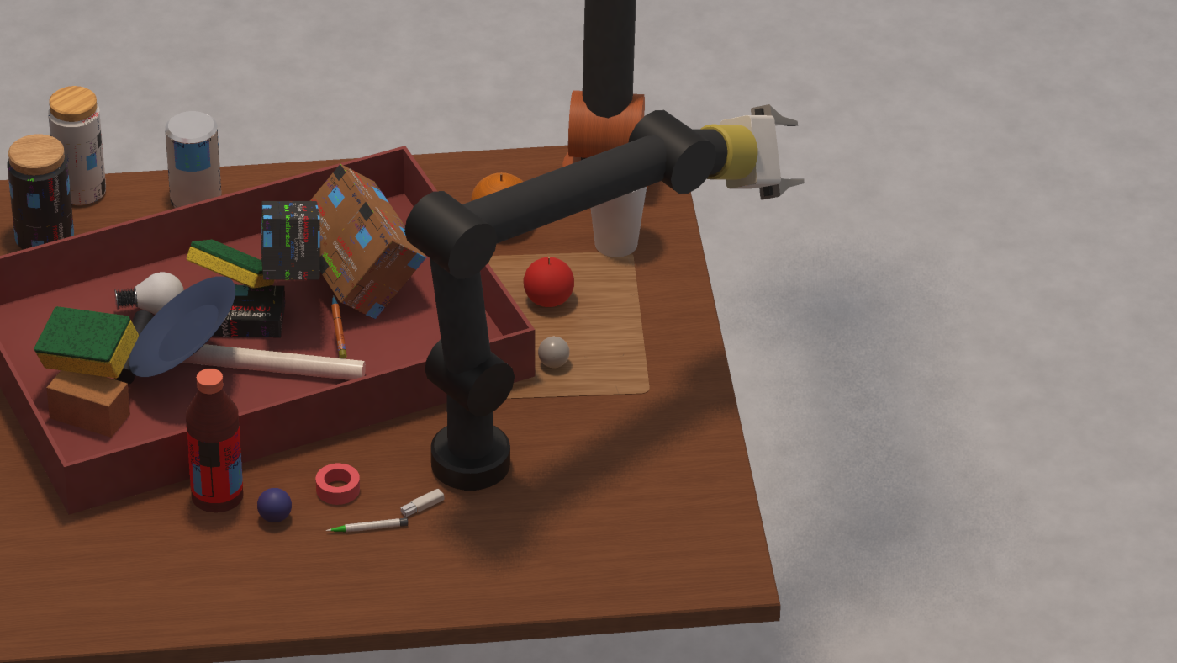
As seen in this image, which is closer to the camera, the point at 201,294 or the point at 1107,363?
the point at 201,294

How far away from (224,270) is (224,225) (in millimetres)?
152

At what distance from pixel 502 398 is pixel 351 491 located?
0.696ft

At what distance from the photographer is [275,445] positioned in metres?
4.769

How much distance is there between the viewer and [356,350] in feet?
16.137

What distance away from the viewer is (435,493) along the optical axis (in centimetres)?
471.0

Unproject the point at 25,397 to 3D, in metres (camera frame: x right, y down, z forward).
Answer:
(-0.666, 0.078, 4.738)

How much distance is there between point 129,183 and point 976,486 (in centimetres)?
151.9

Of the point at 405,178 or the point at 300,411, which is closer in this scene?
the point at 300,411

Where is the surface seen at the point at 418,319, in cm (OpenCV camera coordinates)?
(-21.1, -1.5, 496.5)

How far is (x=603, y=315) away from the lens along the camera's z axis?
497.9cm

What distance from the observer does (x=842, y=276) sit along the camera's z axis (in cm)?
641.3

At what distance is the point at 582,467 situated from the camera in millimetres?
4766

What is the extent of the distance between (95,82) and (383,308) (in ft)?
6.427

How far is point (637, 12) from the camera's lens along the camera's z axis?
22.835 ft

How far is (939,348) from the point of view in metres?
6.279

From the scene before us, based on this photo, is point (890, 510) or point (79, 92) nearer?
point (79, 92)
